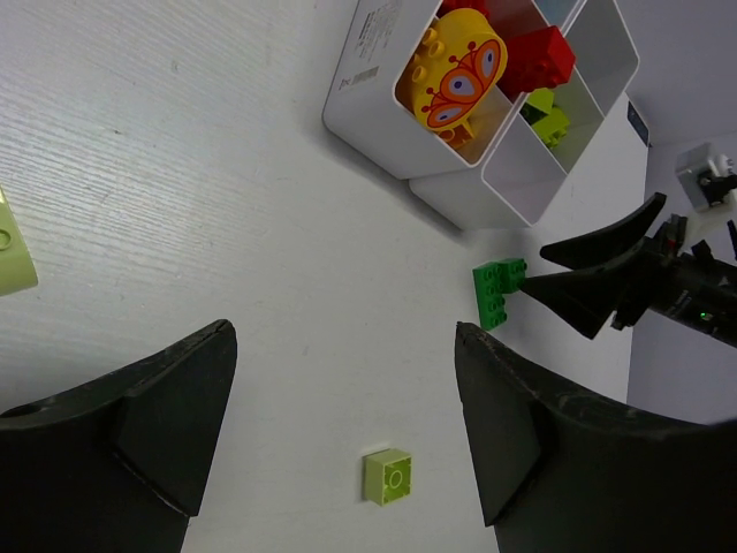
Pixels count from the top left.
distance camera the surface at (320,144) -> 32.0 centimeters
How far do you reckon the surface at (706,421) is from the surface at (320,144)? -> 74.5 centimeters
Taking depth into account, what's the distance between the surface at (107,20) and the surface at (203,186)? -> 9.3 centimeters
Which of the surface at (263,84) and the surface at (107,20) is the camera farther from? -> the surface at (263,84)
